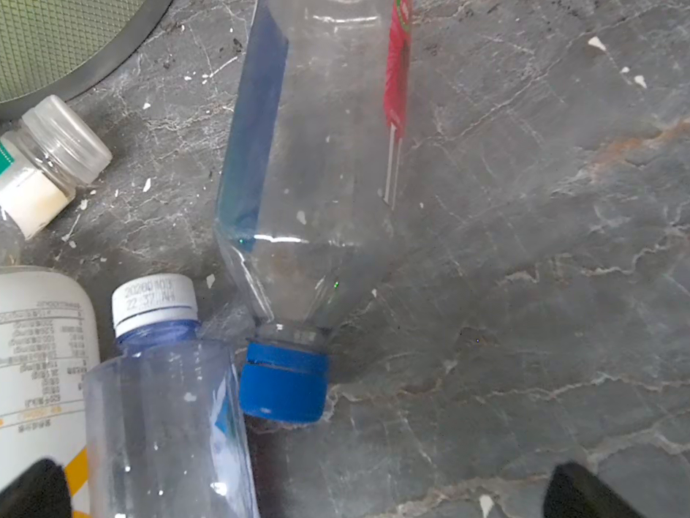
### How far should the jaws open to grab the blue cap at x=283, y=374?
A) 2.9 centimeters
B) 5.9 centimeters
A) 2.9 centimeters

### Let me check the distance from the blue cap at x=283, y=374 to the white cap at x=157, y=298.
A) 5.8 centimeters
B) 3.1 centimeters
A) 5.8 centimeters

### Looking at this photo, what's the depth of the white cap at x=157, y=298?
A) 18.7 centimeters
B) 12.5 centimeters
A) 18.7 centimeters

